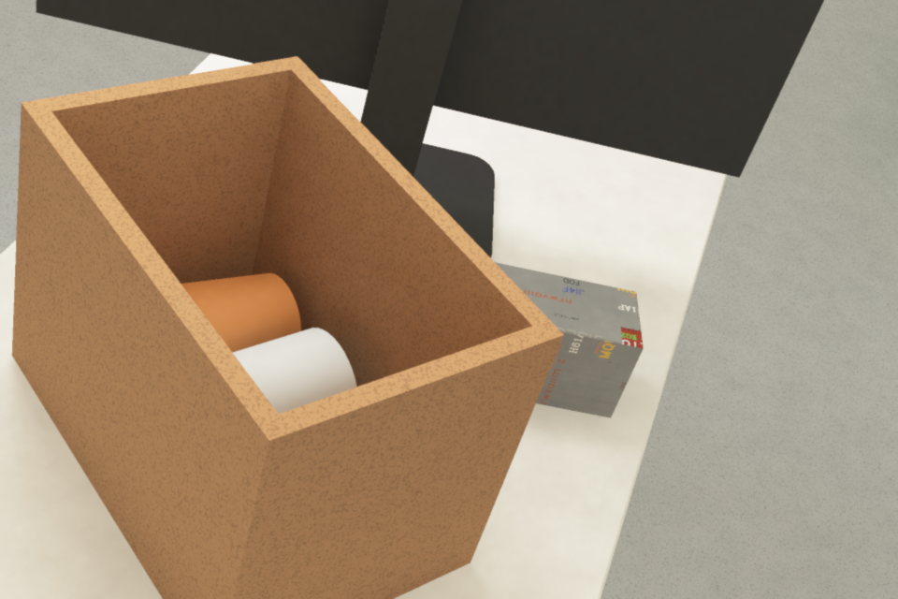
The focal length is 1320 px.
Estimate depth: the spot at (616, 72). 43.3 inches
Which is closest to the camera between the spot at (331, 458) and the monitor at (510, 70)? the spot at (331, 458)
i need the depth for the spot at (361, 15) 42.4 inches
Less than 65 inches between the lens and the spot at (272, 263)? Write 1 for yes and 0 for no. 1
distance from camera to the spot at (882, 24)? 148.1 inches
